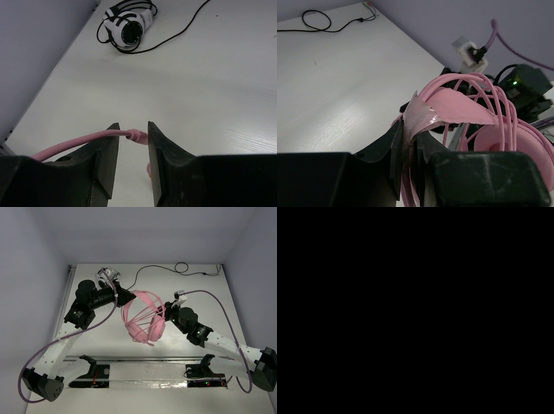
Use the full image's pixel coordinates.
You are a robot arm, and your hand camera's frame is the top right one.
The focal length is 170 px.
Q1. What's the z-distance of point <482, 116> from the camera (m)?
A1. approximately 0.160 m

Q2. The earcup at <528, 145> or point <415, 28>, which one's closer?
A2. the earcup at <528, 145>

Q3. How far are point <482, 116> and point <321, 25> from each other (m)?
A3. approximately 0.687 m

